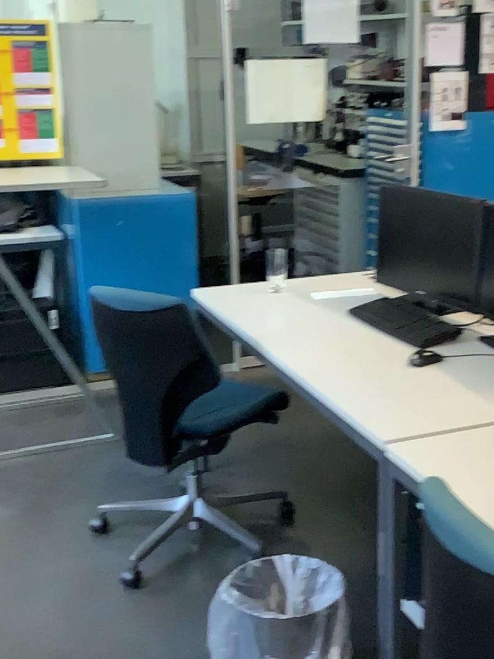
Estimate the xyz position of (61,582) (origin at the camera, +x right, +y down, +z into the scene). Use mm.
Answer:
(-567, 778, 3126)

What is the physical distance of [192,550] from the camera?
10.8 feet

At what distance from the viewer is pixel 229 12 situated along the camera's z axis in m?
4.67

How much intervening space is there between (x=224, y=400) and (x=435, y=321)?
0.72m

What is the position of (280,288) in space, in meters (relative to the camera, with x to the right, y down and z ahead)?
(0.13, -0.16, 3.75)

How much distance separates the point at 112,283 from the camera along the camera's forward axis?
15.8ft

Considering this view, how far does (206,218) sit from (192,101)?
579 millimetres

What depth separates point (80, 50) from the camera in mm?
4547

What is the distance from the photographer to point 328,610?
104 inches

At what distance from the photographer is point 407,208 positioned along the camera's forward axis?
3.41 meters

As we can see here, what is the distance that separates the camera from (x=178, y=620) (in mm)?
2909

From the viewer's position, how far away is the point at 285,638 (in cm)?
242

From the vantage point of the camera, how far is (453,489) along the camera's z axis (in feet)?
6.57

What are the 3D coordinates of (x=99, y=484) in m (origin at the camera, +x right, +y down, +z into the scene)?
(-0.55, 0.58, 3.79)
